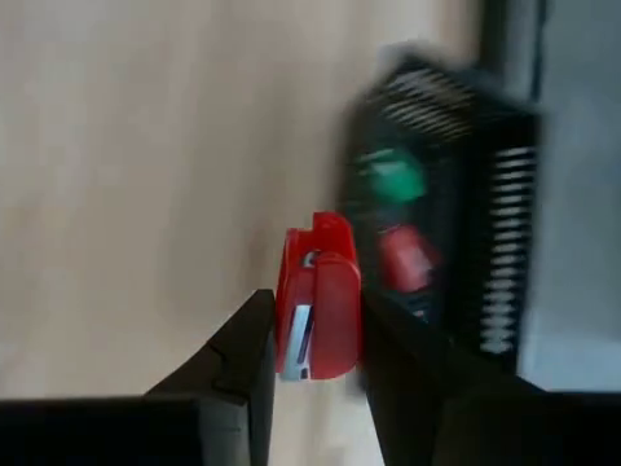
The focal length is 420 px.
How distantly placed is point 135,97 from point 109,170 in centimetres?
3.5

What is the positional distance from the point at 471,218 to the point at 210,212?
0.16m

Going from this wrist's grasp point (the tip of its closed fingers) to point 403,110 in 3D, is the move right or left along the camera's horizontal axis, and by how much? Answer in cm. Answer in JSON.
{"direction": "right", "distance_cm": 4.7}

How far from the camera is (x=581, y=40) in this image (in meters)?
0.35

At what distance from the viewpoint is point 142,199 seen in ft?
0.59

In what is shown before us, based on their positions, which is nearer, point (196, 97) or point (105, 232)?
point (105, 232)

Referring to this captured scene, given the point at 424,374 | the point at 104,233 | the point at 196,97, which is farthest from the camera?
the point at 196,97

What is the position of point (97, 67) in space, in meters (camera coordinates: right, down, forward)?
(-0.091, -0.071, 0.173)

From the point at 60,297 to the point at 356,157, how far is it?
155 mm

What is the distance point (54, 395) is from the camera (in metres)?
0.16

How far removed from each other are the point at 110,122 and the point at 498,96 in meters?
0.19

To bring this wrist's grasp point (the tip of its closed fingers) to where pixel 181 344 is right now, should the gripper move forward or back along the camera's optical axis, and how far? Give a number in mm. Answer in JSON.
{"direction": "forward", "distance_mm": 79}

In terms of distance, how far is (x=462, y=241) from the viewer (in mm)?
261

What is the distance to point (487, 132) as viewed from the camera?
0.823ft

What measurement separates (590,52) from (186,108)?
346mm

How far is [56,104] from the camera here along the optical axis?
0.540ft

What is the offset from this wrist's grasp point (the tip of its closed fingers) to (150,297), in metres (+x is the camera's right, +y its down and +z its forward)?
(-0.074, 0.010, 0.073)

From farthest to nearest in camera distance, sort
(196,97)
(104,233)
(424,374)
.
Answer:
(196,97)
(104,233)
(424,374)

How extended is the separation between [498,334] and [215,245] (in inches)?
6.40

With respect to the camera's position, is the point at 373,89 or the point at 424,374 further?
the point at 373,89

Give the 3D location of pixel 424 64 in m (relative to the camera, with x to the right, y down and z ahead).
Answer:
(0.051, -0.076, 0.192)

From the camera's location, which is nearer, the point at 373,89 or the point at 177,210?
the point at 177,210

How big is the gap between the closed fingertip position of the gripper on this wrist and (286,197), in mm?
115

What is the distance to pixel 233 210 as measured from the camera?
202 mm

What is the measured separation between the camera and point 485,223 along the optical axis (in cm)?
25.3

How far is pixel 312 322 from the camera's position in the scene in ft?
0.29

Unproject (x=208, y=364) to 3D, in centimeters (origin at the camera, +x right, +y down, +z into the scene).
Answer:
(-1.6, 2.1, 6.6)
